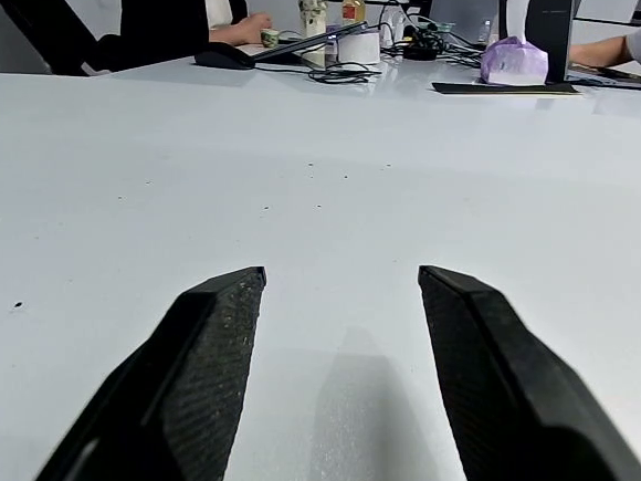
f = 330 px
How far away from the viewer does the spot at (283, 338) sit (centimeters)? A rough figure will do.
12
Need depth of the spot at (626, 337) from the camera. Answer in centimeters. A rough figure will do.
13
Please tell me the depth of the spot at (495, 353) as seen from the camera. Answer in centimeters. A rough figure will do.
6
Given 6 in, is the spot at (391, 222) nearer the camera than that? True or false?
false
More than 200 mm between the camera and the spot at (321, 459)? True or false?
false
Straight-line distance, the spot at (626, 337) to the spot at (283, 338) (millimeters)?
137
